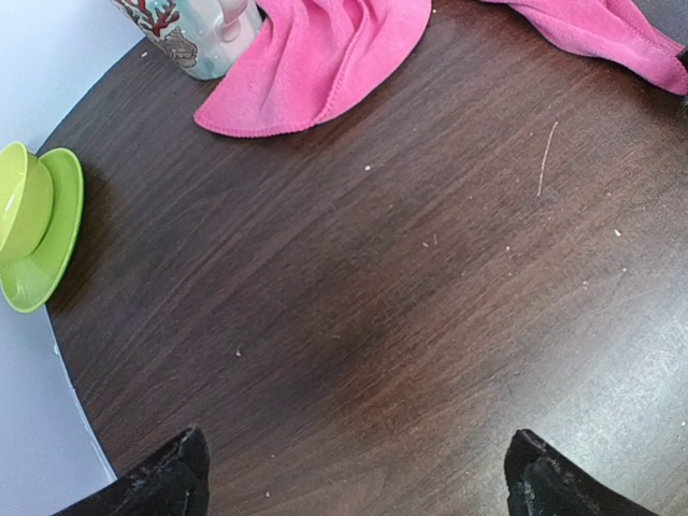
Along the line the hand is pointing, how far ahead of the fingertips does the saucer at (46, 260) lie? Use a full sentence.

Only counting the approach direction, the saucer is forward of the fingertip plane by 0.156m.

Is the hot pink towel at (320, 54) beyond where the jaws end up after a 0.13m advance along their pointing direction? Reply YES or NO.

YES

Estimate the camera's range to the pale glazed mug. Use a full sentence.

The pale glazed mug lies at roughly 0.193m from the camera.

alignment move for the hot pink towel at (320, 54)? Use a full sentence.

In the plane normal to the approach direction, the tool must move to align with the hot pink towel at (320, 54) by 0.025m to the left and 0.130m up.

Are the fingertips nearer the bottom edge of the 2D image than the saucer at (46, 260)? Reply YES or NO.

YES.

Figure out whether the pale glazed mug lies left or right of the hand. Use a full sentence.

The pale glazed mug lies to the gripper's left.

